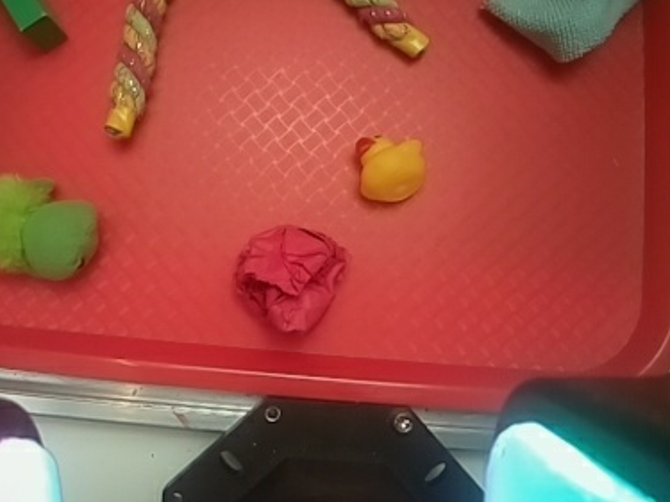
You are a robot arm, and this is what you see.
1. Checking: how far is point <527, 159> from my camera right now, in cm? Return JSON.
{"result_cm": 30.0}
2. If you stretched a string from point <40, 38> straight to point <527, 159>, how long would it be, in cm? Return JSON.
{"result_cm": 24.5}
3. please estimate depth for point <399, 460>
Use cm. Return JSON.
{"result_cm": 26.0}
4. In this image, is point <93, 376> over 57 centimeters away from the camera? Return JSON.
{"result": false}
5. Can you tell how far point <265, 349> is from the camera, in cm? Return JSON.
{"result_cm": 28.2}
